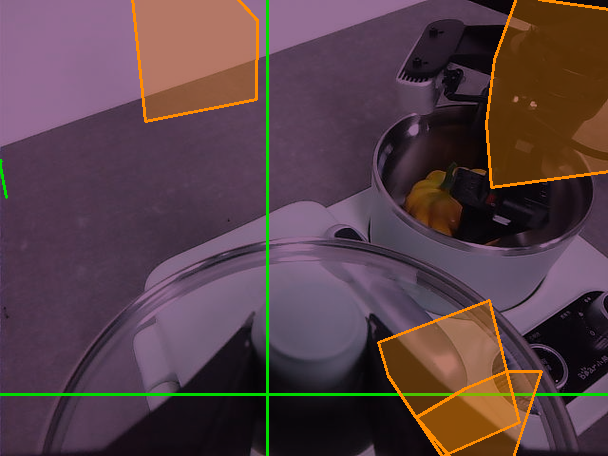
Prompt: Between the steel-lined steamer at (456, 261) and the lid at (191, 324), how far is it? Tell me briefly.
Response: I get 18.8 centimetres.

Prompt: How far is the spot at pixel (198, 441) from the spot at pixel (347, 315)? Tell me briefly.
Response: The distance is about 4.2 centimetres.

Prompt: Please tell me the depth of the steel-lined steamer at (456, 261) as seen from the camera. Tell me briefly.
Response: It's roughly 29.6 centimetres from the lens.

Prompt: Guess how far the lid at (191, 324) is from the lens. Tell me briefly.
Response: It's about 29.9 centimetres away.

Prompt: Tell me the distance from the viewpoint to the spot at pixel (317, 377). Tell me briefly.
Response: 9.2 centimetres or so.

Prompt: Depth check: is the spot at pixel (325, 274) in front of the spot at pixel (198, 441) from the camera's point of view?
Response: no

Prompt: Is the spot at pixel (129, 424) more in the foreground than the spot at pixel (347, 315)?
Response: no

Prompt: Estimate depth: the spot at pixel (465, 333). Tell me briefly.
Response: Roughly 32.1 centimetres.

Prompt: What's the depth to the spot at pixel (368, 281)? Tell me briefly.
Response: About 17.3 centimetres.

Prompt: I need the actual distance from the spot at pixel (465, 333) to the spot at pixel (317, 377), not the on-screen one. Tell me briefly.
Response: Approximately 26.0 centimetres.

